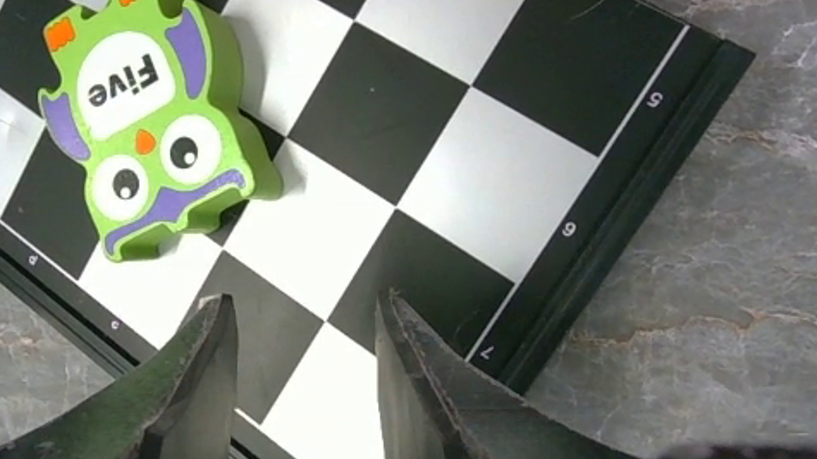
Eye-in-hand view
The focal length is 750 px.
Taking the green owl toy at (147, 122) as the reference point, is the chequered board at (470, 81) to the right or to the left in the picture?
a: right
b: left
a
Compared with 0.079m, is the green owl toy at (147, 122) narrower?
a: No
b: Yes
b
